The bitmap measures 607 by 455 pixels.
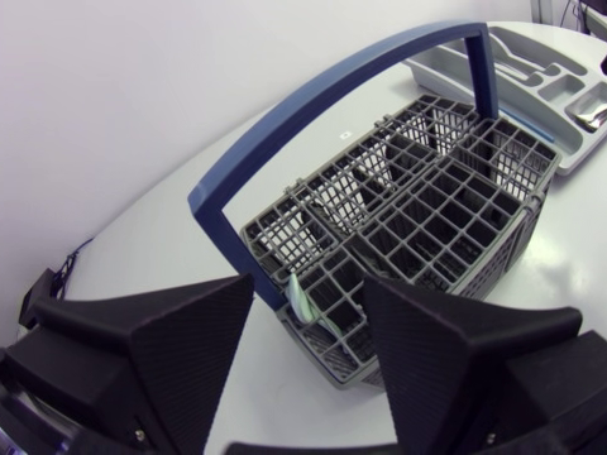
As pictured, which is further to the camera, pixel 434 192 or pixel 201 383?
pixel 434 192

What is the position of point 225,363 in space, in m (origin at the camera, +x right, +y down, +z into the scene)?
(-0.026, 0.045, 0.085)

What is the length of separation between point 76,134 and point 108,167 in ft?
0.397

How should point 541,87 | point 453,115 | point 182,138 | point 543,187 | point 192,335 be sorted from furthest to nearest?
point 182,138 → point 541,87 → point 453,115 → point 543,187 → point 192,335

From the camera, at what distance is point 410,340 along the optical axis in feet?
0.203

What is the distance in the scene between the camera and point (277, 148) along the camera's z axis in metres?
0.111

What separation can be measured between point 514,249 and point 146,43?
2.249 feet

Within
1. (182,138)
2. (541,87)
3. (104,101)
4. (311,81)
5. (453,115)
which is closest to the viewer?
(311,81)

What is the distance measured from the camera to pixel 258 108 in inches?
25.18

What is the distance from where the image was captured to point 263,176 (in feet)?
1.538

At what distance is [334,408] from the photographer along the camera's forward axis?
0.222m

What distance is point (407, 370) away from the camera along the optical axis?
0.063 metres

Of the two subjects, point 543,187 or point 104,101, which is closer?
point 543,187

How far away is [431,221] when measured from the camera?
0.537 feet

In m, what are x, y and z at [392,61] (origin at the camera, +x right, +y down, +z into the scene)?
(0.041, -0.077, 0.113)

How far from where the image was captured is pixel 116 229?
61.3 centimetres

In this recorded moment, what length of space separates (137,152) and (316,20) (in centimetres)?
52.7

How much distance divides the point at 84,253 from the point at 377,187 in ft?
2.682

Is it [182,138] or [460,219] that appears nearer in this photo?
[460,219]

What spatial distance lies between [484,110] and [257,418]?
1.142 ft

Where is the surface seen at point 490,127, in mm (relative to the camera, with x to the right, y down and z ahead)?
(147, -77, 181)

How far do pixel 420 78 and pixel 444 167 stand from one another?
34.2cm

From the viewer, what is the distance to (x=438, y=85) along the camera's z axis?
38.0cm
